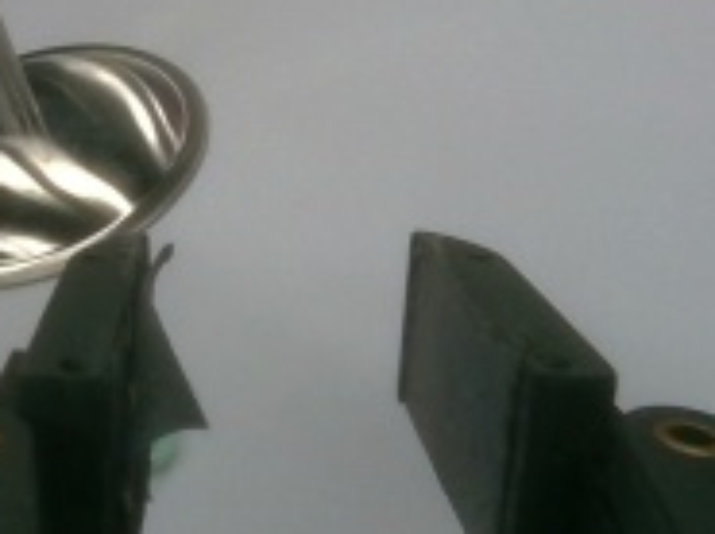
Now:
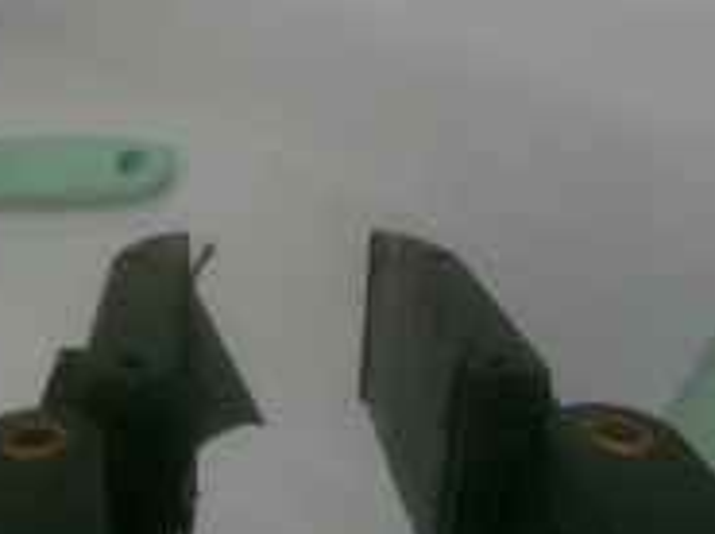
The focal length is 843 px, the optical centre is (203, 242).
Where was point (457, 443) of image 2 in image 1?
on the gripper
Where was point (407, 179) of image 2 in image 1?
[337, 507]
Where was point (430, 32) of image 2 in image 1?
[355, 380]
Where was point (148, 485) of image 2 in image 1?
on the gripper
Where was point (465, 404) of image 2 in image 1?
on the gripper
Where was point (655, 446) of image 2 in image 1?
on the gripper
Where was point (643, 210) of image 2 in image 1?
out of view
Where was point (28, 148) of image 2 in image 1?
hidden
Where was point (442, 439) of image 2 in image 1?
on the gripper
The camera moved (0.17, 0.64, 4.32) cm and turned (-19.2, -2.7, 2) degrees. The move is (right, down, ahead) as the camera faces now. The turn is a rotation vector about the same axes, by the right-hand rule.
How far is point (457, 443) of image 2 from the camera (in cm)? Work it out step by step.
Match in image 1: it moves with the camera, so can't triangulate
Estimated depth ≈ 7.4 cm
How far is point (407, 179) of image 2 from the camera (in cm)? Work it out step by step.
Match in image 1: (337, 507)
Lens distortion: small
Without the rotation = (337, 507) rotated by (19.2, 2.7, -2) degrees = (375, 212)
Parallax in y = 212 − 179 = 33 px
Pixels from centre = 212 − 242 = -30 px
Depth = (focal length × move down − pixels from centre × move ahead) / parallax = (843 × 0.64 − (-30) × 4.32) / 33 = (539.52 − (-129.6)) / 33 = 669.12 / 33 = 20.3 cm
